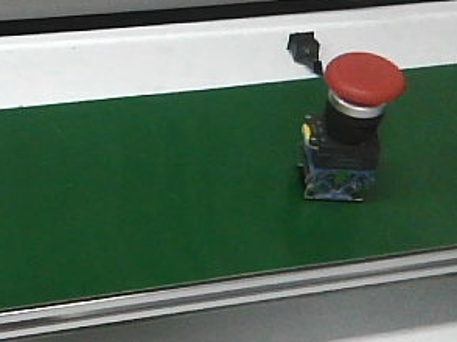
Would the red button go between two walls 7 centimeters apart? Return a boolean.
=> true
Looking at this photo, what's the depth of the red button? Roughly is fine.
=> 37 centimeters
